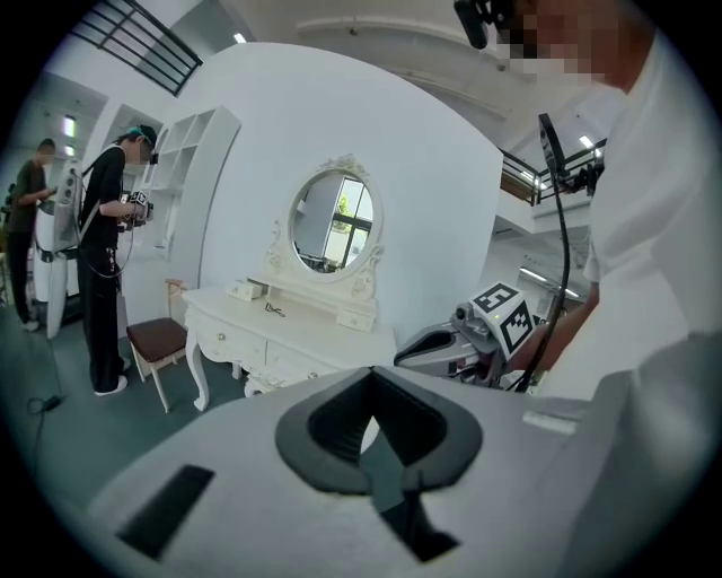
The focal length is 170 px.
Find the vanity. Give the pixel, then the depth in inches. (282, 329), 25.7 inches
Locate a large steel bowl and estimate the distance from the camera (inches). I can't spot any large steel bowl.
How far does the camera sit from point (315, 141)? It's about 35.0 inches away.
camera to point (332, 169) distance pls About 35.9 inches.
